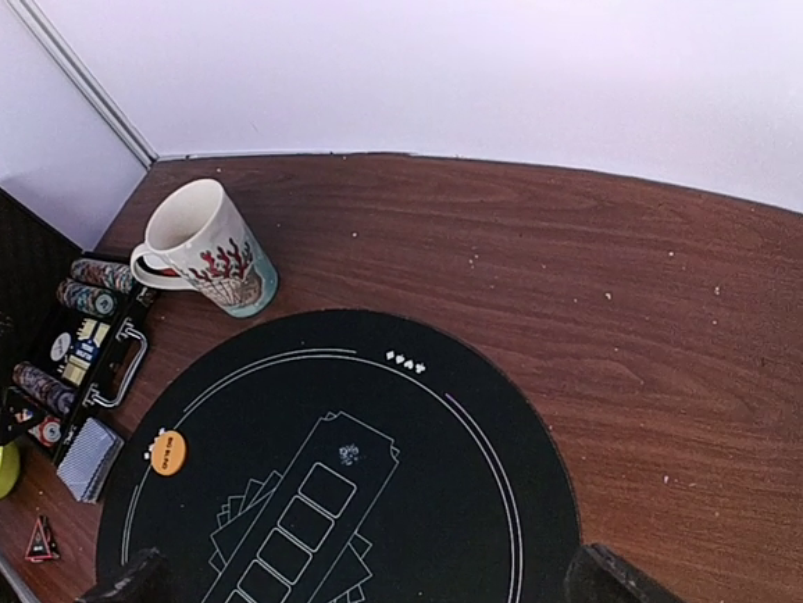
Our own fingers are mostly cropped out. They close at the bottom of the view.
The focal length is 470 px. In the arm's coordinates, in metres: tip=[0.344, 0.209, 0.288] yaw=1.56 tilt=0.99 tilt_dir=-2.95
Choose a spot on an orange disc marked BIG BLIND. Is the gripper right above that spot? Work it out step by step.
Orange disc marked BIG BLIND: at (168, 452)
Where the gripper would land: (483, 582)
Error right in the image ≈ -0.308 m
Error up in the image ≈ 0.133 m
Image right, in the arm's axes = (cos(yaw), sin(yaw)) = (cos(1.56), sin(1.56)) = (0.011, 1.000)
Image up, in the arm's axes = (-sin(yaw), cos(yaw)) = (-1.000, 0.011)
Move = error right × image right + error up × image up = -0.308 × (0.011, 1.000) + 0.133 × (-1.000, 0.011) = (-0.136, -0.307) m
New position = tip + move = (0.344, 0.209) + (-0.136, -0.307) = (0.208, -0.098) m
Length of the move = √((-0.136)² + (-0.307)²) = 0.336 m
Lined up (within 0.02 m)? 0.336 ≥ 0.02, so no
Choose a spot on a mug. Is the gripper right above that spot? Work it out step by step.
Mug: at (202, 243)
Where the gripper would land: (483, 582)
Error right in the image ≈ -0.201 m
Error up in the image ≈ 0.281 m
Image right, in the arm's axes = (cos(yaw), sin(yaw)) = (cos(1.56), sin(1.56)) = (0.011, 1.000)
Image up, in the arm's axes = (-sin(yaw), cos(yaw)) = (-1.000, 0.011)
Move = error right × image right + error up × image up = -0.201 × (0.011, 1.000) + 0.281 × (-1.000, 0.011) = (-0.283, -0.198) m
New position = tip + move = (0.344, 0.209) + (-0.283, -0.198) = (0.061, 0.011) m
Length of the move = √((-0.283)² + (-0.198)²) = 0.345 m
Lined up (within 0.02 m)? 0.345 ≥ 0.02, so no
